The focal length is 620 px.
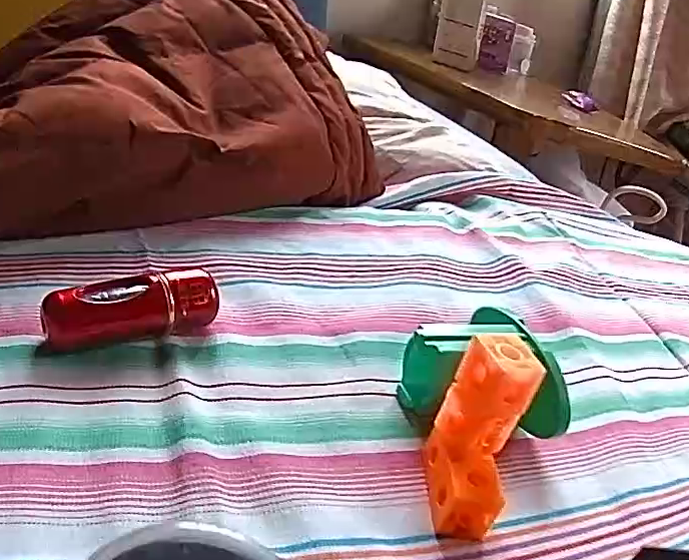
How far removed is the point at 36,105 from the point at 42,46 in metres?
0.218

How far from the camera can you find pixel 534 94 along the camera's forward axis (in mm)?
1078

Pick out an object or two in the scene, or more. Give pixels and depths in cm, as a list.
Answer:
- green spool [425,368]: 23.8 cm
- red metallic cylinder [130,307]: 22.7 cm
- wooden shelf [511,96]: 96.3 cm
- brown quilt [80,116]: 29.0 cm

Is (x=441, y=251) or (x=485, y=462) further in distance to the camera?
(x=441, y=251)

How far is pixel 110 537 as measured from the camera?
0.155 m

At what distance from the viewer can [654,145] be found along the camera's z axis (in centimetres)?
111.4

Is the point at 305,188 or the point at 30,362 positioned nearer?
the point at 30,362

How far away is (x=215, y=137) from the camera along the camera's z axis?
35.6 centimetres

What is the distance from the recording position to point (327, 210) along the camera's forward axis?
1.304 feet

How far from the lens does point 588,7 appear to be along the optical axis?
1.499 meters

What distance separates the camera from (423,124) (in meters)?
0.573

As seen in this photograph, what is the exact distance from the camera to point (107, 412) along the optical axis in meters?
0.201

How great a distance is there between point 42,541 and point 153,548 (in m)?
0.093

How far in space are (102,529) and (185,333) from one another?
10.7cm

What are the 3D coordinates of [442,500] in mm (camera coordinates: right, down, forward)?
(36, 73, 201)

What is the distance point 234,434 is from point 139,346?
6.0 cm

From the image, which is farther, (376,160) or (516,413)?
(376,160)

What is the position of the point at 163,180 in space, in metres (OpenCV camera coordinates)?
(-0.093, -0.055, 0.318)
